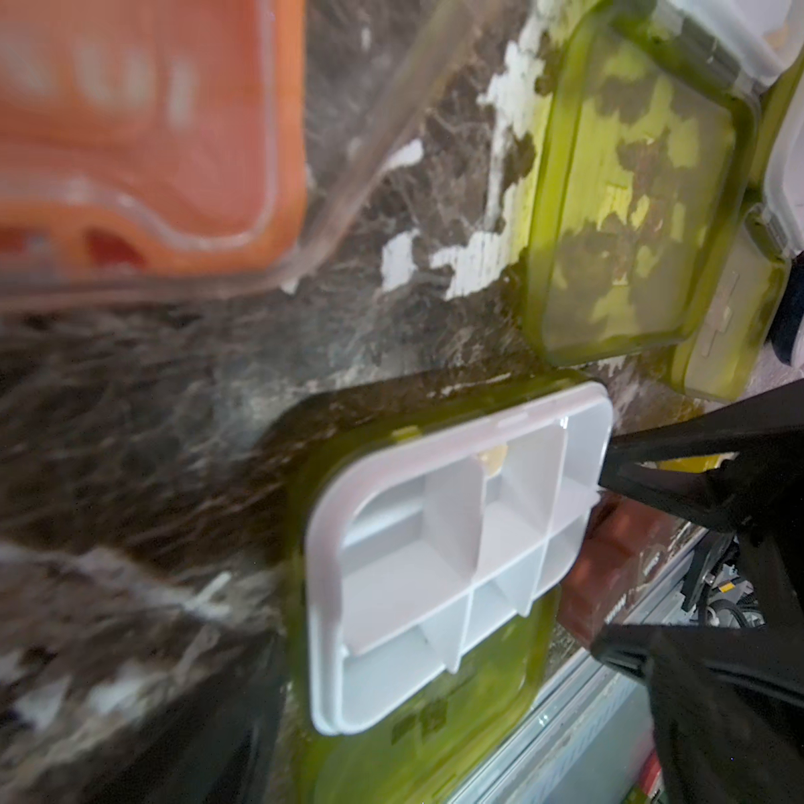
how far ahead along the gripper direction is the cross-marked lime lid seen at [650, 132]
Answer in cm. 7.5 centimeters.
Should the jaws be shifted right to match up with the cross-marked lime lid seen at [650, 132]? Yep.
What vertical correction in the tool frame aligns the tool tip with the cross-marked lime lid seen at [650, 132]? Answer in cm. Up by 9.4 centimeters.
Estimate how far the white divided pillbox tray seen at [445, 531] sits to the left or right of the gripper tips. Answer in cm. Left by 0.4 centimeters.
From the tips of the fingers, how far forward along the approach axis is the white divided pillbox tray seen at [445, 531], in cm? 1.6 centimeters.
